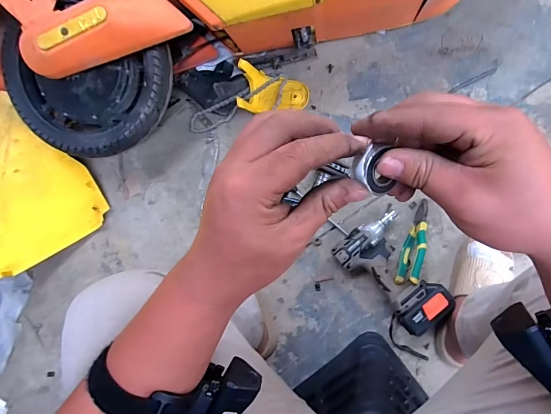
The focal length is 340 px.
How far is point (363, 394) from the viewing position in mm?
509

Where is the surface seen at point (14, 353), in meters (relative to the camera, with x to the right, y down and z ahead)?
(-0.638, 0.363, 0.921)

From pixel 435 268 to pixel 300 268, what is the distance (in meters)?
0.307

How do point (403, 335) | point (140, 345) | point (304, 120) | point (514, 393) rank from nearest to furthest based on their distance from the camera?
point (304, 120)
point (140, 345)
point (514, 393)
point (403, 335)

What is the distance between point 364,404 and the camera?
1.643 ft

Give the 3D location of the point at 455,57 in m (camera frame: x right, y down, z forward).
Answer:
(0.429, -0.355, 0.765)

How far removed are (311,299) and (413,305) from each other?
231 mm

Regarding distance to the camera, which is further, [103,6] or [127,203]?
[127,203]

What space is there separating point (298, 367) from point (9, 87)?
91.8 centimetres

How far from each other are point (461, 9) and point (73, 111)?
3.045 ft

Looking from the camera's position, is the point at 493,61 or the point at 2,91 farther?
the point at 2,91

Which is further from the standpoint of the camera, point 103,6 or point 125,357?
point 103,6

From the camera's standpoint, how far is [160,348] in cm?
23.4

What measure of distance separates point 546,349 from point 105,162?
3.107ft

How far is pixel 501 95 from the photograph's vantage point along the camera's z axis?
28.95 inches

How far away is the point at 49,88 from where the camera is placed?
2.692 feet

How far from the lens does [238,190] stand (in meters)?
0.203

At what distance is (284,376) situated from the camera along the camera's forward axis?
780 mm

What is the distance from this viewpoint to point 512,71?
72.9 cm

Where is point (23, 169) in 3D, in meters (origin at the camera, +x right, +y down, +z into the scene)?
(-0.622, -0.093, 0.928)

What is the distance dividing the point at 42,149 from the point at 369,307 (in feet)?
2.950

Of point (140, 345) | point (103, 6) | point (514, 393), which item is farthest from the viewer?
point (103, 6)

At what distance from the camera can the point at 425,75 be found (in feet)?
2.568
